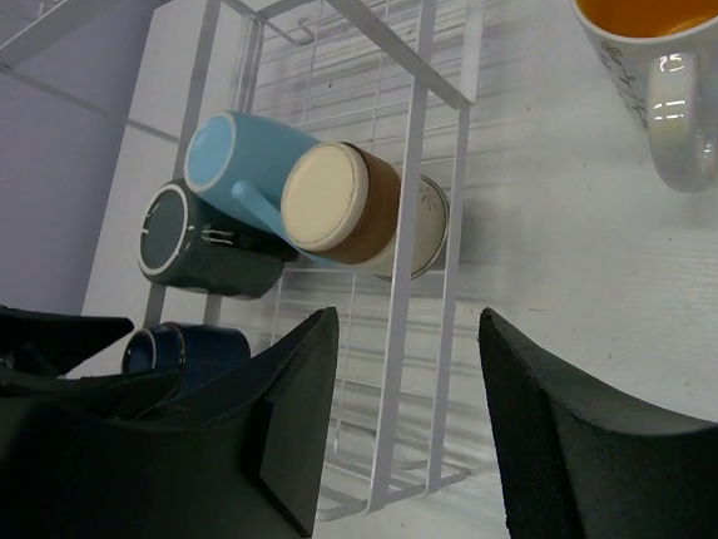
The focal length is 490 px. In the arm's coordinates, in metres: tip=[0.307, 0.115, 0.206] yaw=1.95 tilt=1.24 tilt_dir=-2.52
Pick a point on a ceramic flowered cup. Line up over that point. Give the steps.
Ceramic flowered cup: at (697, 84)
Spot straight below the gripper: (595, 348)
Offset right in the image ≈ 0.082 m
Offset up in the image ≈ 0.093 m
Image right, in the arm's axes = (cos(yaw), sin(yaw)) = (cos(1.95), sin(1.95)) = (-0.370, 0.929)
Image up, in the arm's axes = (-sin(yaw), cos(yaw)) = (-0.929, -0.370)
Move = offset right × image right + offset up × image up = 0.082 × (-0.370, 0.929) + 0.093 × (-0.929, -0.370) = (-0.117, 0.042) m
Goal = tip + move = (0.307, 0.115) + (-0.117, 0.042) = (0.190, 0.157) m
Length of the move = √((-0.117)² + 0.042²) = 0.124 m
Lined up to begin with (within 0.02 m)? 0.124 ≥ 0.02, so no
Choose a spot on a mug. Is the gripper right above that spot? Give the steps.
Mug: at (238, 149)
Spot straight below the gripper: (595, 348)
Offset right in the image ≈ -0.160 m
Offset up in the image ≈ 0.119 m
Image right, in the arm's axes = (cos(yaw), sin(yaw)) = (cos(1.95), sin(1.95)) = (-0.370, 0.929)
Image up, in the arm's axes = (-sin(yaw), cos(yaw)) = (-0.929, -0.370)
Move = offset right × image right + offset up × image up = -0.160 × (-0.370, 0.929) + 0.119 × (-0.929, -0.370) = (-0.051, -0.193) m
Goal = tip + move = (0.307, 0.115) + (-0.051, -0.193) = (0.256, -0.078) m
Length of the move = √((-0.051)² + (-0.193)²) = 0.200 m
Lined up (within 0.02 m)? 0.200 ≥ 0.02, so no
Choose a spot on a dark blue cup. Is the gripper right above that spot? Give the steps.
Dark blue cup: at (198, 351)
Spot straight below the gripper: (595, 348)
Offset right in the image ≈ -0.271 m
Offset up in the image ≈ 0.004 m
Image right, in the arm's axes = (cos(yaw), sin(yaw)) = (cos(1.95), sin(1.95)) = (-0.370, 0.929)
Image up, in the arm's axes = (-sin(yaw), cos(yaw)) = (-0.929, -0.370)
Move = offset right × image right + offset up × image up = -0.271 × (-0.370, 0.929) + 0.004 × (-0.929, -0.370) = (0.097, -0.253) m
Goal = tip + move = (0.307, 0.115) + (0.097, -0.253) = (0.404, -0.138) m
Length of the move = √(0.097² + (-0.253)²) = 0.271 m
Lined up (within 0.02 m)? 0.271 ≥ 0.02, so no
